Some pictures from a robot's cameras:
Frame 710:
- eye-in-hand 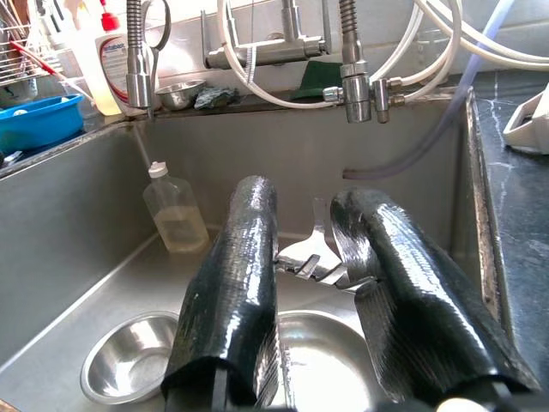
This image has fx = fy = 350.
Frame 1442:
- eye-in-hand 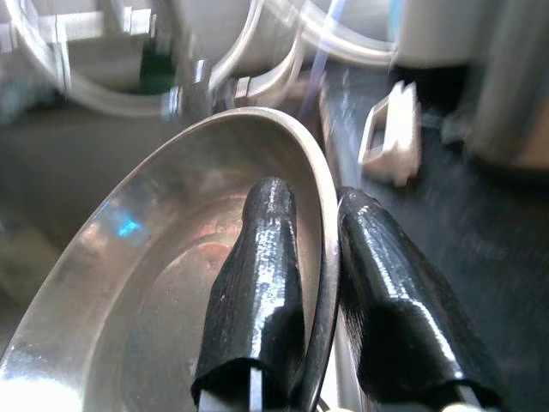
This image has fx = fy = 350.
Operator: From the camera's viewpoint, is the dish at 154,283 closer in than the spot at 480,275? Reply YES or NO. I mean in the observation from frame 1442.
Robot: NO
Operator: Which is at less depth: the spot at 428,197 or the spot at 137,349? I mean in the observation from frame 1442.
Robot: That would be the spot at 137,349.
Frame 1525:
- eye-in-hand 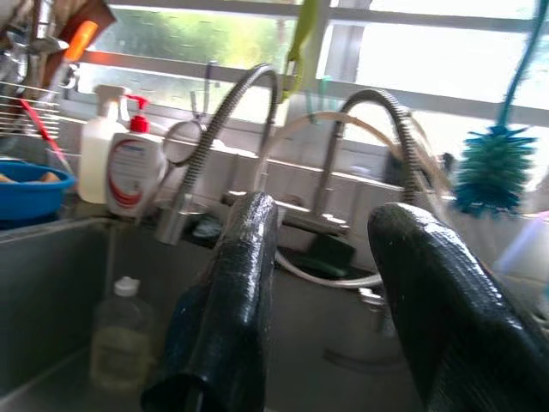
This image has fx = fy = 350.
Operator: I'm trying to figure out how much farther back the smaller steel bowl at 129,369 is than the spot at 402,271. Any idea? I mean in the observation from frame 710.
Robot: by 36.0 centimeters
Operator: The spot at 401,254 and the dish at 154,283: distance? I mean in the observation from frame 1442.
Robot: approx 15.7 centimeters
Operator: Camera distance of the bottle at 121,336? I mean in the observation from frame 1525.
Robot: Approximately 48.7 centimeters.
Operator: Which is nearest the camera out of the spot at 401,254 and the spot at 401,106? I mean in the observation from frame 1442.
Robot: That would be the spot at 401,254.
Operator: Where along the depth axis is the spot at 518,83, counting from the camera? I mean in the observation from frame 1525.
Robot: It's about 32.2 centimeters away.
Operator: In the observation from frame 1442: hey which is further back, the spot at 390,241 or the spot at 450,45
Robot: Probably the spot at 450,45.
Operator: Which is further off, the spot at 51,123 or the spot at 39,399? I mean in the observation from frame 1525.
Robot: The spot at 51,123, I'd say.
